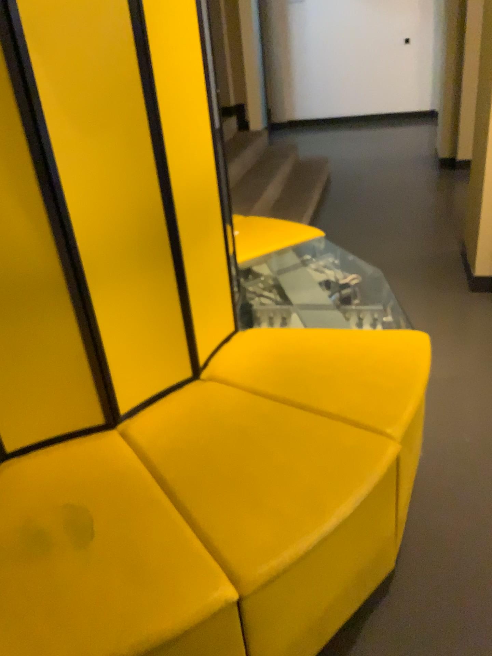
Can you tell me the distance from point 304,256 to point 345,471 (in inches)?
55.0

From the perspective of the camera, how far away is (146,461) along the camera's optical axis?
1262 millimetres

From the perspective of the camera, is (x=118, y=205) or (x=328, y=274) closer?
(x=118, y=205)

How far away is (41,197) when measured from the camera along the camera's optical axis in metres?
1.13

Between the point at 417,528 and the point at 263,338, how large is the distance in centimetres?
73

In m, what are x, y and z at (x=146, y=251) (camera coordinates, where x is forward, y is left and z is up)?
(1.35, 0.24, 0.17)

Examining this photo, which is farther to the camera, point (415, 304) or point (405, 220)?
point (405, 220)

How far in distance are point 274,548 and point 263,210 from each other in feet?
10.5

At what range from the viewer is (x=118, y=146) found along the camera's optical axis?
1.23 metres

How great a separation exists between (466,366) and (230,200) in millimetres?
2064

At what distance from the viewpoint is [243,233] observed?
260 cm

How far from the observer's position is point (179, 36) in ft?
4.36

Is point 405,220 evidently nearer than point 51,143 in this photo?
No

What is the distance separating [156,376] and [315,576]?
0.64 meters

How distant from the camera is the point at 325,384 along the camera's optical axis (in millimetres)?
1462

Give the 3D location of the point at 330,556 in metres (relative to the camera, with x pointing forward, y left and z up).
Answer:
(1.17, -0.18, -0.50)

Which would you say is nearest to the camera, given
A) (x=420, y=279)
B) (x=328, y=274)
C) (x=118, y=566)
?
(x=118, y=566)

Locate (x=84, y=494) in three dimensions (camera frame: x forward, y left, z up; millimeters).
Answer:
(1183, 343, -372)

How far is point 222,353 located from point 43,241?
2.18 ft

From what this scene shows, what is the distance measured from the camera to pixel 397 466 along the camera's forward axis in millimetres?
1342

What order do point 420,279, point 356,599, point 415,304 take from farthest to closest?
point 420,279 → point 415,304 → point 356,599

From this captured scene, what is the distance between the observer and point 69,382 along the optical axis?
4.38 ft

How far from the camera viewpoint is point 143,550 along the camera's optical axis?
1.04 meters
